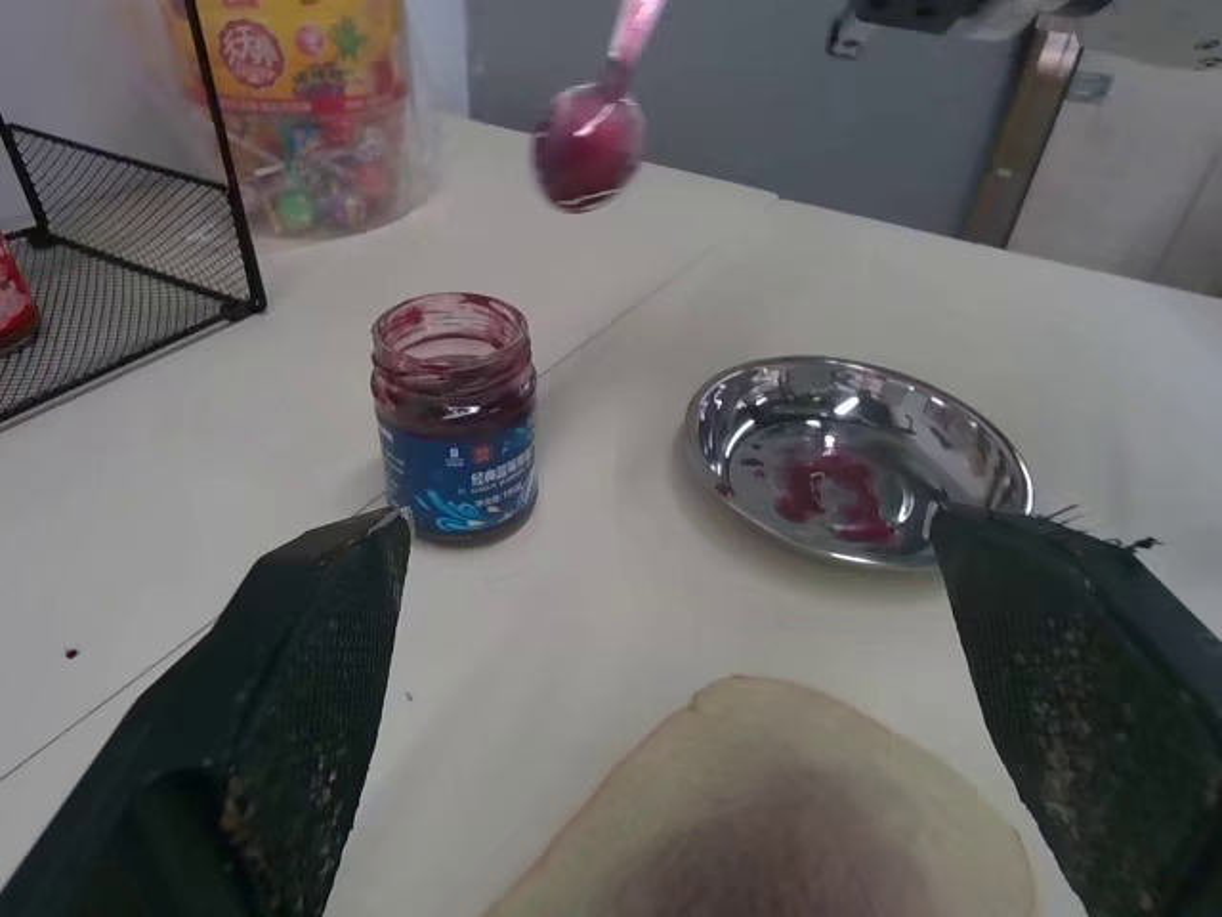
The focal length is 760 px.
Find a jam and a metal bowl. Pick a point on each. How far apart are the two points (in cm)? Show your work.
Jam: at (451, 352), depth ≈ 25.9 cm
Metal bowl: at (837, 453), depth ≈ 33.9 cm
Gap across the image ≈ 16.0 cm
Depth gap = 33.9 - 25.9 = 8.0 cm
Distance = √(gap across the image² + depth gap²) = √(16.0² + 8.0²) = 17.9 cm
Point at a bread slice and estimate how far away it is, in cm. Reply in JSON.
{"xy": [770, 803], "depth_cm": 19.9}
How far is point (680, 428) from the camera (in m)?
0.355
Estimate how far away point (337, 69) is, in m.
0.459
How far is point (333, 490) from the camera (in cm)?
30.4
